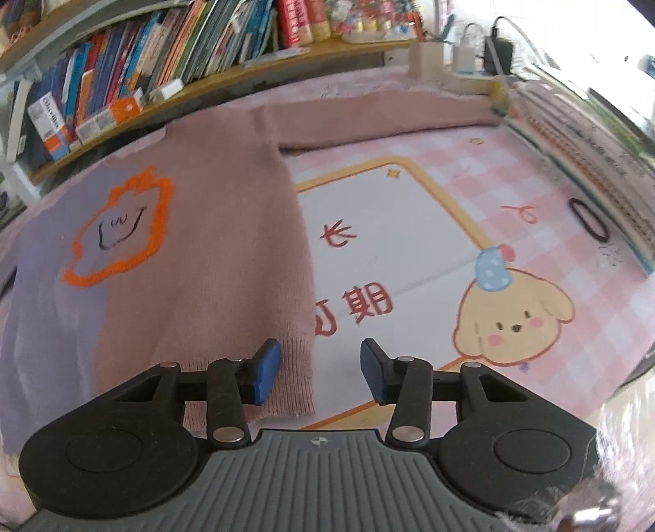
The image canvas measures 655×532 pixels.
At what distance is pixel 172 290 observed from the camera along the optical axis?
0.690ft

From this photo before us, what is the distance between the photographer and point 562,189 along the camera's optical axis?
22.6 centimetres

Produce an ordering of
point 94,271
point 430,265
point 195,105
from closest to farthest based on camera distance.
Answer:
point 430,265, point 94,271, point 195,105

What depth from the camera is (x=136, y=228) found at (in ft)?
0.88

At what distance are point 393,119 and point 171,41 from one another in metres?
0.45

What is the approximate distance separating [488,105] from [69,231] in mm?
592

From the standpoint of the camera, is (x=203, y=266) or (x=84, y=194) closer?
(x=203, y=266)

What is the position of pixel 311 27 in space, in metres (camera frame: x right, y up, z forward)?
(-0.011, 0.515, 0.491)

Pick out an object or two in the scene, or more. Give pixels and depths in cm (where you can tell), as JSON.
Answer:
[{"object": "sweater", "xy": [197, 254], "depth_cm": 22.7}, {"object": "pink checked mat", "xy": [532, 180], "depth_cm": 23.8}, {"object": "black hair tie", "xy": [590, 219]}]

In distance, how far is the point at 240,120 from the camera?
36.2 centimetres

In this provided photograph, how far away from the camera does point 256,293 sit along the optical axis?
194mm

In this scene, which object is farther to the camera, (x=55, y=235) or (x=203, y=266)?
(x=55, y=235)

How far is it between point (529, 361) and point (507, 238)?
3.90 inches

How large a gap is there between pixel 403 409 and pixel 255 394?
0.05 m

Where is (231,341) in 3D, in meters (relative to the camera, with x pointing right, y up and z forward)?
(-0.047, -0.038, 0.163)

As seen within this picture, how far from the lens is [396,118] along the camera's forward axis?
12.37 inches

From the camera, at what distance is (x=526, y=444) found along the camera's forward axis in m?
0.04

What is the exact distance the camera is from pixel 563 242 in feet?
0.63
